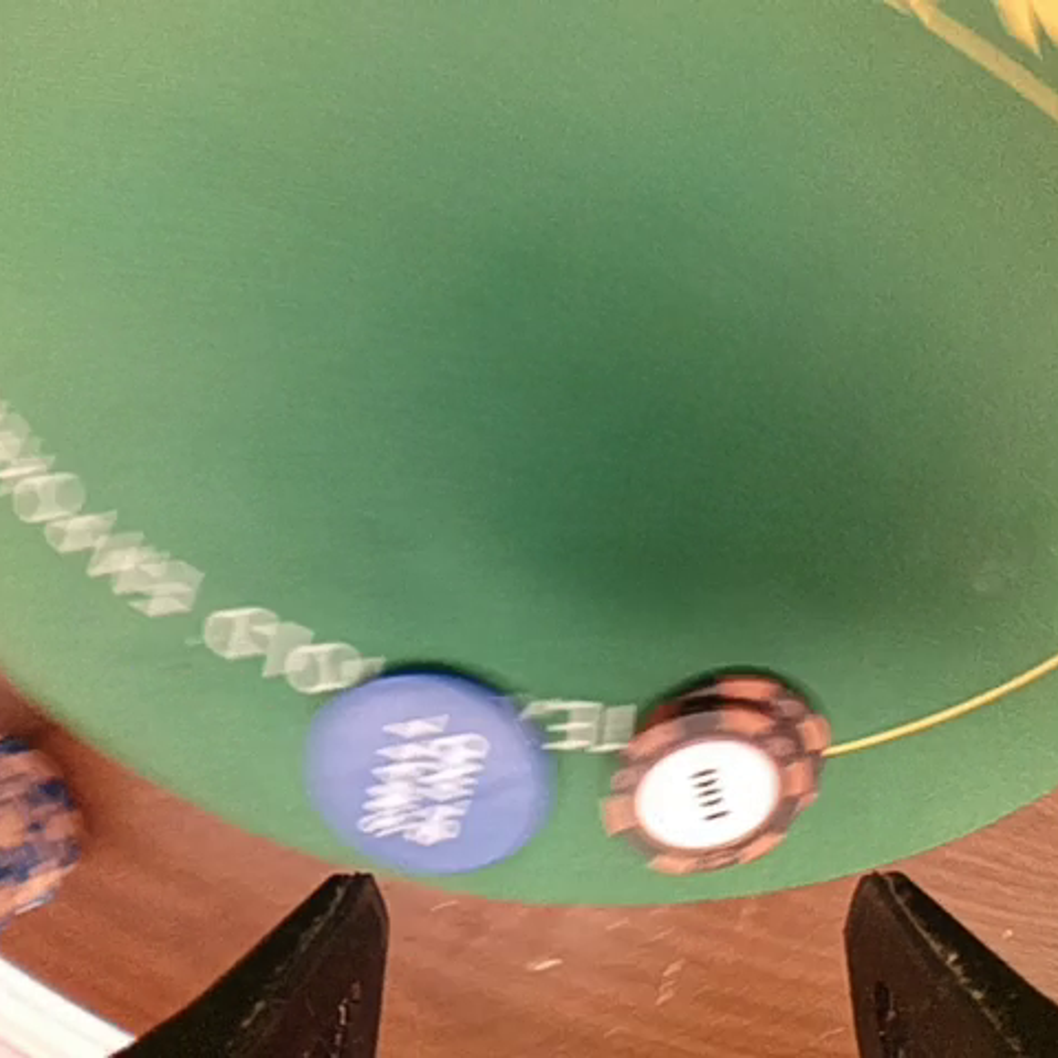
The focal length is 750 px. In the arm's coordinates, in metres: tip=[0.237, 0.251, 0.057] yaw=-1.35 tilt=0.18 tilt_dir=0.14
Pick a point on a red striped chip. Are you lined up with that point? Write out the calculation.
Red striped chip: pixel (715, 772)
Where the gripper would land: (611, 757)
Offset right in the picture ≈ 0.020 m
Offset up in the picture ≈ -0.003 m
Picture right, in the arm's axes = (cos(yaw), sin(yaw)) = (cos(-1.35), sin(-1.35)) = (0.219, -0.976)
Picture up, in the arm's axes = (-sin(yaw), cos(yaw)) = (0.976, 0.219)
Move = offset right * picture right + offset up * picture up = 0.020 * (0.219, -0.976) + (-0.003) * (0.976, 0.219) = (0.001, -0.020) m
New position = tip + move = (0.237, 0.251) + (0.001, -0.020) = (0.238, 0.231) m
Length of the move = sqrt(0.001^2 + (-0.020)^2) = 0.02002 m
Lined up (within 0.02 m)? 0.02002 >= 0.02, so no
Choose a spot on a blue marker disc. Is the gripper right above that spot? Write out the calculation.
Blue marker disc: pixel (428, 772)
Where the gripper would land: (611, 757)
Offset right in the picture ≈ -0.036 m
Offset up in the picture ≈ -0.003 m
Picture right, in the arm's axes = (cos(yaw), sin(yaw)) = (cos(-1.35), sin(-1.35)) = (0.219, -0.976)
Picture up, in the arm's axes = (-sin(yaw), cos(yaw)) = (0.976, 0.219)
Move = offset right * picture right + offset up * picture up = -0.036 * (0.219, -0.976) + (-0.003) * (0.976, 0.219) = (-0.011, 0.034) m
New position = tip + move = (0.237, 0.251) + (-0.011, 0.034) = (0.226, 0.285) m
Length of the move = sqrt((-0.011)^2 + 0.034^2) = 0.036 m
Lined up (within 0.02 m)? 0.036 >= 0.02, so no
